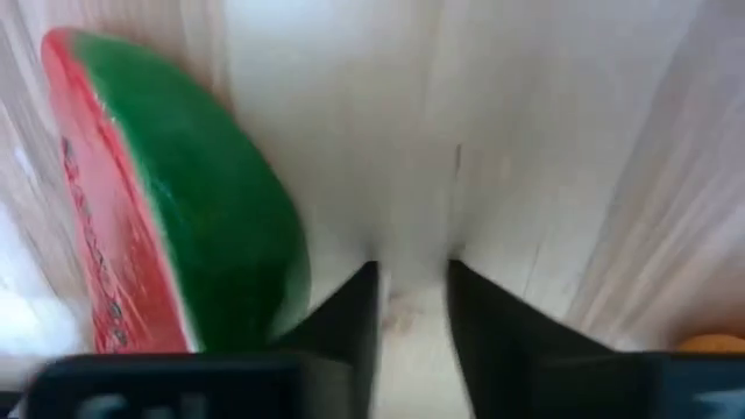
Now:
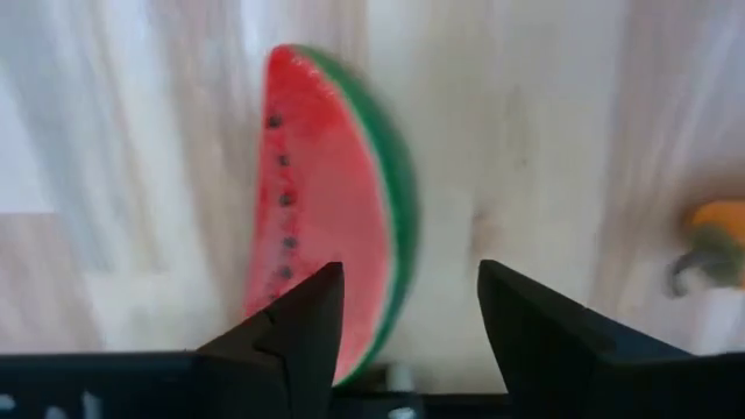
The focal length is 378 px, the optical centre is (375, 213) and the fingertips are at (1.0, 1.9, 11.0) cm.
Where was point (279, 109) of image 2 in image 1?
[73, 145]
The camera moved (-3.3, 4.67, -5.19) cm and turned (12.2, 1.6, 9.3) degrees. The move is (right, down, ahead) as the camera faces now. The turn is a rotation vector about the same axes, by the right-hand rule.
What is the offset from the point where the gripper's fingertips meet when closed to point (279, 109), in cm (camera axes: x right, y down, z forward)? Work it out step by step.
Match in image 1: (73, 145)
Lens distortion: small
Without the rotation = (73, 145) rotated by (-12.2, -1.6, -9.3) degrees = (55, 277)
Disparity in x = 55 - 279 = -224 px
Pixels from centre = 55 - 375 = -320 px
Depth = (focal length · move right - pixels from centre · move ahead) / disparity = (378 · (-3.3) - (-320) · (-5.19)) / (-224) = (-1247.4 - 1660.8) / (-224) = -2908.2 / (-224) = 13.0 cm
Right of the camera = (x - centre x) · depth / focal length = (279 - 375) · 13.0 / 378 = -3.3 cm
Down from the camera = (y - centre y) · depth / focal length = (109 - 213) · 13.0 / 378 = -3.6 cm
From the fingertips = (right, down, depth) - fingertips = (-3.3, -3.6, 13.0) - (1.0, 1.9, 11.0) = (-4.3, -5.5, 2.0) cm
Would closing now pinch that exact spot? no
